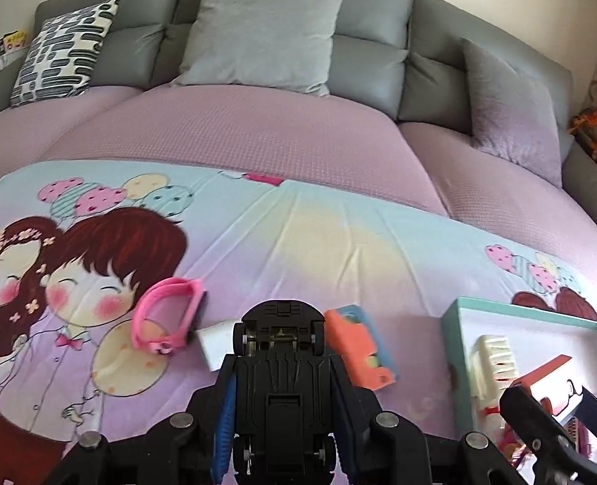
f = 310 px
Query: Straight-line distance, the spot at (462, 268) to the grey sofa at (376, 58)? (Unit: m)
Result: 0.758 metres
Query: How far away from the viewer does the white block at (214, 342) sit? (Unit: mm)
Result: 168 millimetres
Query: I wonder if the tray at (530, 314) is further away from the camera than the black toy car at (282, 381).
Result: Yep
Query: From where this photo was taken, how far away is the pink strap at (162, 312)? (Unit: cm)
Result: 21.3 centimetres
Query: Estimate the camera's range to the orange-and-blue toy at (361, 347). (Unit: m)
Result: 0.202 metres
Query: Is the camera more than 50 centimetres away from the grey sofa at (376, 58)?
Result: Yep
